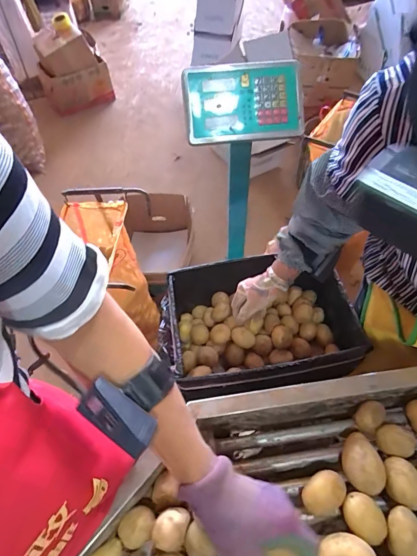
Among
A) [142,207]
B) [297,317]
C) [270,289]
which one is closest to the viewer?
[270,289]

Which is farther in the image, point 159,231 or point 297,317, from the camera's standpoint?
point 159,231

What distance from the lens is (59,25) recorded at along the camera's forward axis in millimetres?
2152

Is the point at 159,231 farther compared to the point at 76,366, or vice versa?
the point at 159,231

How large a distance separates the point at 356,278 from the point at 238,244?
2.334 ft

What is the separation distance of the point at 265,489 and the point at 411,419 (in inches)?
10.26

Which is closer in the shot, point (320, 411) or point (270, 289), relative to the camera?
point (320, 411)

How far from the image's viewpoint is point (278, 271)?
0.69 meters

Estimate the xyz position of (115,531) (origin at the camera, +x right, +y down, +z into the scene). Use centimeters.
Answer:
(-11.3, 30.7, 44.8)

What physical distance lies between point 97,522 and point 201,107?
27.07 inches

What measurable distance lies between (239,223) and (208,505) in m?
0.79

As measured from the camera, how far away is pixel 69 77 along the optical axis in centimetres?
235.0

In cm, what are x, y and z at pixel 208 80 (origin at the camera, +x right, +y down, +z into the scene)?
(0.0, -39.7, 69.2)

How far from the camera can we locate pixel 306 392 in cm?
49.8

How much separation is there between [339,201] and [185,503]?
1.537 ft

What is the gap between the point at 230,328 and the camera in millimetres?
840

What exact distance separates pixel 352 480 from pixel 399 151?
1.394 ft

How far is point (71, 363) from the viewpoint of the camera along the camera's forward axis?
1.147ft

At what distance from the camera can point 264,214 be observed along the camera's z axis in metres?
2.20

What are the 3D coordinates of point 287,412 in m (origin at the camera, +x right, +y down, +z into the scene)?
(0.112, 0.191, 0.519)

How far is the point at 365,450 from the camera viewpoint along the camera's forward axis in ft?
1.52

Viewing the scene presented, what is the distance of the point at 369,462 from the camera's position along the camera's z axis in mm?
454

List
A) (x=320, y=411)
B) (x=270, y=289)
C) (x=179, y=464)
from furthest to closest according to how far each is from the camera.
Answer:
(x=270, y=289)
(x=320, y=411)
(x=179, y=464)
